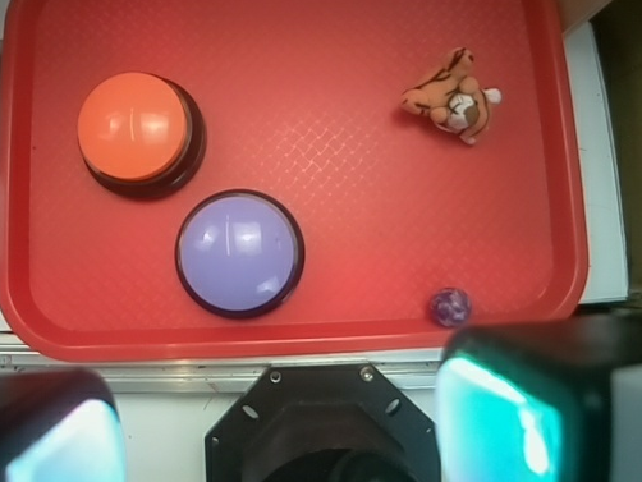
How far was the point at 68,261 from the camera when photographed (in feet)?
0.950

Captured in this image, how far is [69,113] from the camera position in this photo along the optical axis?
29.7 cm

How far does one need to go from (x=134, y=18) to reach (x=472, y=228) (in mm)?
301

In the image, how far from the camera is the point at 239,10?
0.314 meters

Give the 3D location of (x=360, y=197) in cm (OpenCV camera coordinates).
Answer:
(2.9, -3.2, 31.1)

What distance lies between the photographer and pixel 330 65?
318 millimetres

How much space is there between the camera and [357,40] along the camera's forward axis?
12.67 inches

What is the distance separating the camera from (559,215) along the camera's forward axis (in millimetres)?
320

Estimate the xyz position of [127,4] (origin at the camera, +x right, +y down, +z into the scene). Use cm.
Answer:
(-14.9, -18.4, 30.7)

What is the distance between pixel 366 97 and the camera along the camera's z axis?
31.9 cm

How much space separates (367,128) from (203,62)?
0.434 feet

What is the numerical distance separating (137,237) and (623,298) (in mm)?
379

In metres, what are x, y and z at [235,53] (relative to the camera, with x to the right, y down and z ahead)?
(-0.063, -0.142, 0.311)

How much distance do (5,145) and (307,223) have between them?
0.229m

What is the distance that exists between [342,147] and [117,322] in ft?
0.680

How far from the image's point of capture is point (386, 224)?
31.2 centimetres

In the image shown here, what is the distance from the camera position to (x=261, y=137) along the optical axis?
307 millimetres

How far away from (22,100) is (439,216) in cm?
32.4
